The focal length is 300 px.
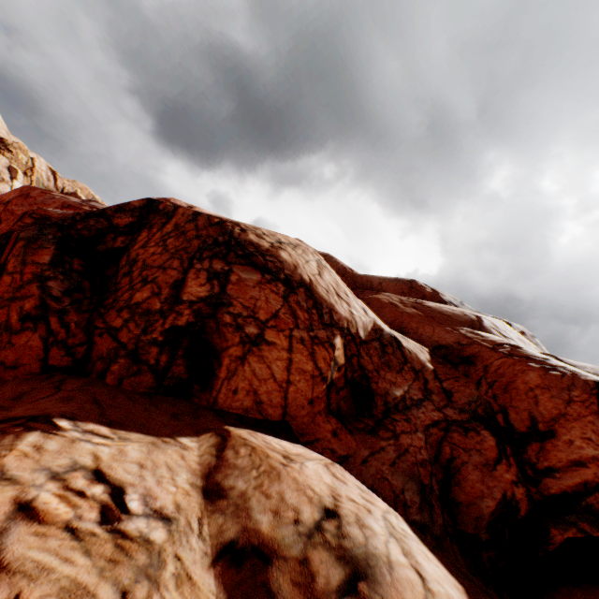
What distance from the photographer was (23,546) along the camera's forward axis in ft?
10.7

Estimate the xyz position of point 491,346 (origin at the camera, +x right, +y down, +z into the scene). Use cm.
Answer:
(836, 205, 1302)

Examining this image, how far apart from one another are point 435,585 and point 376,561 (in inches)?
44.6

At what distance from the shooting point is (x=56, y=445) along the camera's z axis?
15.5 feet

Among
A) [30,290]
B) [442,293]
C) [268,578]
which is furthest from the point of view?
[442,293]

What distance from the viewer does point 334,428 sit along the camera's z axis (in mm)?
8844

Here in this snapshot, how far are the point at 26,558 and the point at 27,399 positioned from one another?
406cm

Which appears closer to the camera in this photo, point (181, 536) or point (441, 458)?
point (181, 536)

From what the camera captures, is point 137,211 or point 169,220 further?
point 137,211

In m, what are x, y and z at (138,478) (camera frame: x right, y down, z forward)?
(-2.59, 2.87, 4.80)

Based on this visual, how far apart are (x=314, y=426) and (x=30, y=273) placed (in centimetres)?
905

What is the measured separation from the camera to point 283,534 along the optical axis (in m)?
4.47

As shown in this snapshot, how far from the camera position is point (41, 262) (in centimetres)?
857

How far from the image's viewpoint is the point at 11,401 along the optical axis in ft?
19.9

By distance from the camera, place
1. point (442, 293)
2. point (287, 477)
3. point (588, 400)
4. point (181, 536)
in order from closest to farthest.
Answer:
point (181, 536) → point (287, 477) → point (588, 400) → point (442, 293)

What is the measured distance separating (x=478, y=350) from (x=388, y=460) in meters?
7.14

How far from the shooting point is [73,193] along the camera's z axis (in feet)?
195

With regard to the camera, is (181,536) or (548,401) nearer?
(181,536)

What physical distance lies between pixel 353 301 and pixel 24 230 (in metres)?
11.0

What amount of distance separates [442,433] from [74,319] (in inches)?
451

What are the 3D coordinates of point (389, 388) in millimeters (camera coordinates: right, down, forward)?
(3070, 3038, 10180)

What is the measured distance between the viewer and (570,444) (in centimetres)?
914

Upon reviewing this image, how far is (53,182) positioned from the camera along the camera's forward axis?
190 ft
